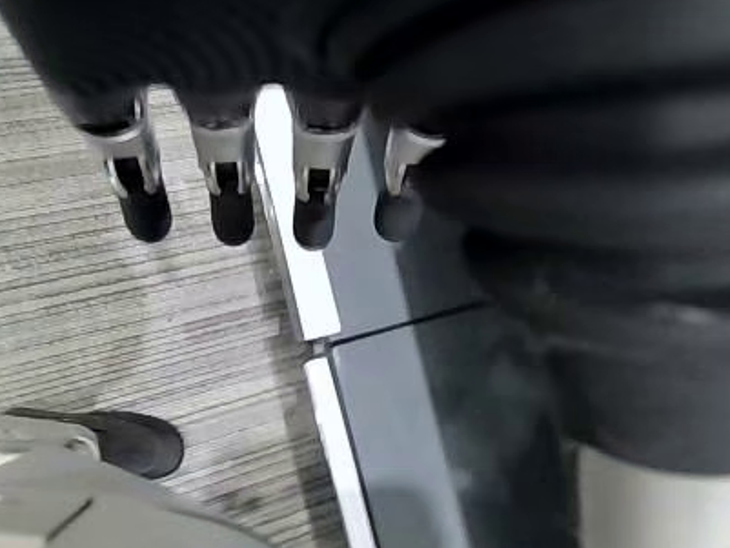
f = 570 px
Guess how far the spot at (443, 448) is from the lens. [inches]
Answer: 19.5
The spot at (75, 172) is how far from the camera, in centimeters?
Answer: 55.2
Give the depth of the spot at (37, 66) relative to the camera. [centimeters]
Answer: 8.8
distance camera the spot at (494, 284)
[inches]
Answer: 3.2
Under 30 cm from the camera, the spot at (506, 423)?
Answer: no
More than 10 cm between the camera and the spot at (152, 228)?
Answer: yes
